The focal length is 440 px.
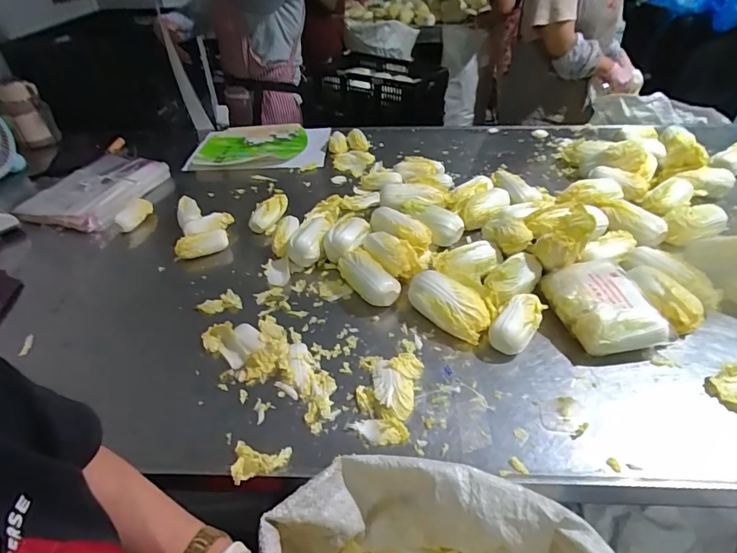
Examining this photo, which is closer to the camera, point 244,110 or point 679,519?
point 679,519

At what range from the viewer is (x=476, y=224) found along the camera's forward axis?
1000 mm

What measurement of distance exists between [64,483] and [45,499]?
1.7 centimetres

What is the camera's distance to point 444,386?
0.664 metres

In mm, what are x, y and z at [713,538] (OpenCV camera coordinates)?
(713, 542, 909)

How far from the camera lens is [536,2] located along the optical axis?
1422 mm

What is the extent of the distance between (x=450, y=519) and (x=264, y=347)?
40.2 centimetres

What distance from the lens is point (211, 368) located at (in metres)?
0.731

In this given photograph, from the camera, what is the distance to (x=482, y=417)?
0.650 m

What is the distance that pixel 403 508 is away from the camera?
0.508 m

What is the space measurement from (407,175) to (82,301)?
0.790 meters

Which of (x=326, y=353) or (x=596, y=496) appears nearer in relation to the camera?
(x=596, y=496)

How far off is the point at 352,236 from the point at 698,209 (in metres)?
0.732

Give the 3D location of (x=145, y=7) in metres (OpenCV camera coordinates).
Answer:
(-0.715, -0.861, 1.411)

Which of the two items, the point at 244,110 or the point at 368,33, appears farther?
the point at 368,33

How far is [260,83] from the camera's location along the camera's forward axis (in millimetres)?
1446

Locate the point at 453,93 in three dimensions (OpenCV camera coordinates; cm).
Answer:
(48.7, -104.6, 251.0)

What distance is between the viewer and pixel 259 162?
1.297m

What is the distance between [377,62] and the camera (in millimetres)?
2282

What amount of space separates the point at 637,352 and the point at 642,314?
0.222ft

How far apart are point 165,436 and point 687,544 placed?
1.070 m

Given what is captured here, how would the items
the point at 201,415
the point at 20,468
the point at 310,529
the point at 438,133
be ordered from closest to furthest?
the point at 20,468
the point at 310,529
the point at 201,415
the point at 438,133

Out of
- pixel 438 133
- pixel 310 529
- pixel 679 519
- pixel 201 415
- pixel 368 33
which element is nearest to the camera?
pixel 310 529
